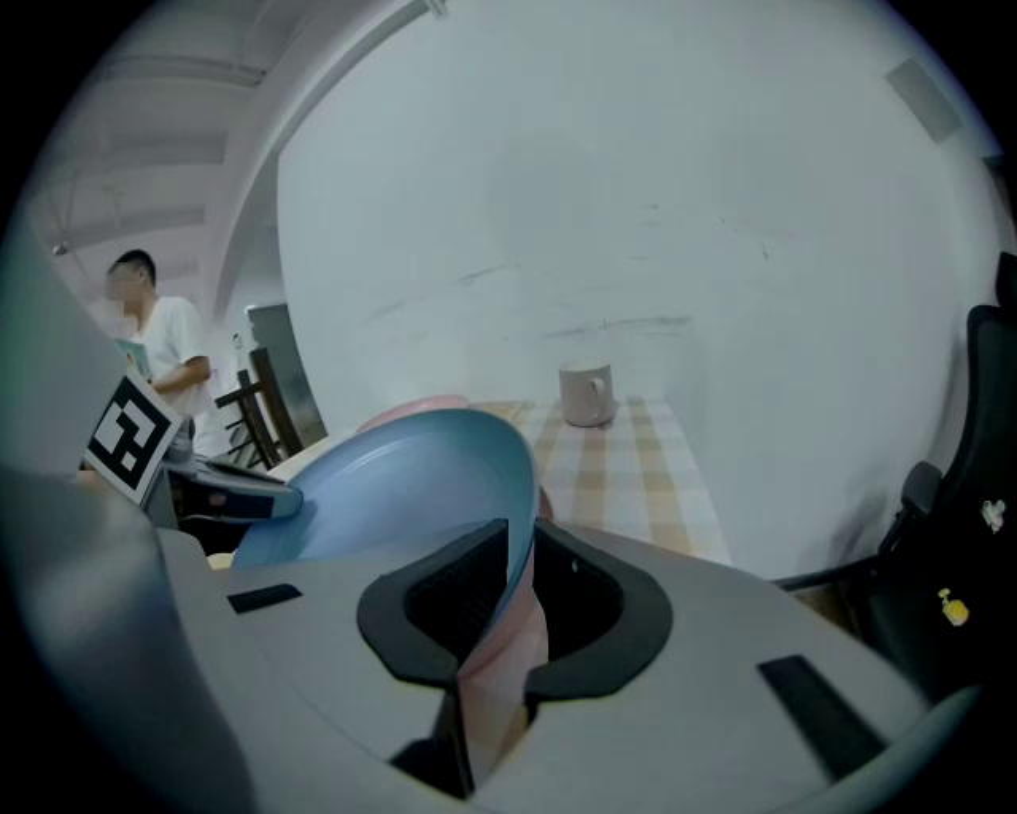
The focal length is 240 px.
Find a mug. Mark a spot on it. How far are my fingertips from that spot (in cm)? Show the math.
Where the fingertips would meet: pixel (502, 517), depth ≈ 10.7 cm
Mug: pixel (588, 396), depth ≈ 34.3 cm
Forward = object depth - fingertip depth = 34.3 - 10.7 = 23.6 cm
Right of the fingertips ≈ 11.2 cm
Down from the fingertips ≈ -6.4 cm
Straight-line distance = √(forward² + right² + down²) = √(23.6² + 11.2² + (-6.4)²) = 26.9 cm
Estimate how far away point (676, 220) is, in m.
0.31
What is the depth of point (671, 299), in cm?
36.1
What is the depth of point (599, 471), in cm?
26.2
